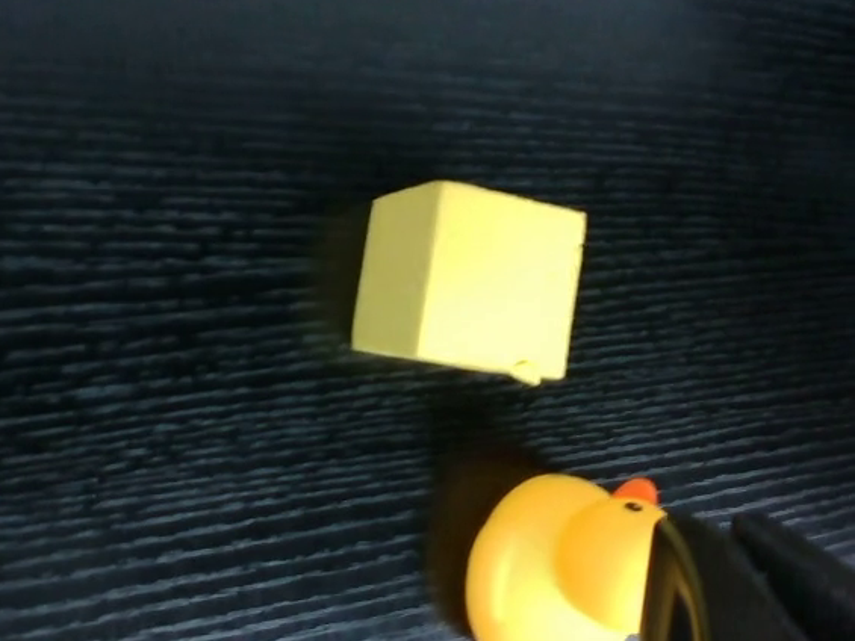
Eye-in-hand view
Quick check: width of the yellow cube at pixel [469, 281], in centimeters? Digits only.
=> 5
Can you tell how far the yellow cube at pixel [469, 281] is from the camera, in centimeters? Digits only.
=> 19
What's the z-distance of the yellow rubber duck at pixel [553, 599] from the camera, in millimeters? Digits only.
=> 205
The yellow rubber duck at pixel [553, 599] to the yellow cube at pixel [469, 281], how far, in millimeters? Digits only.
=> 75
